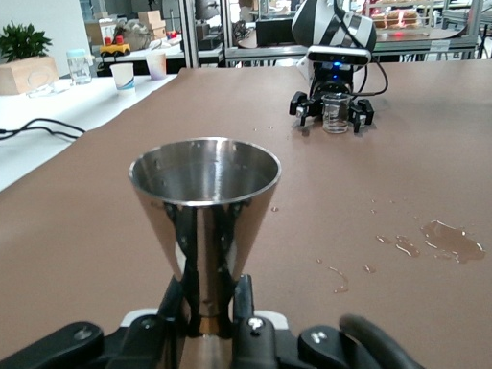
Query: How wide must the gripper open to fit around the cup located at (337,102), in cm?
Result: roughly 4.3 cm
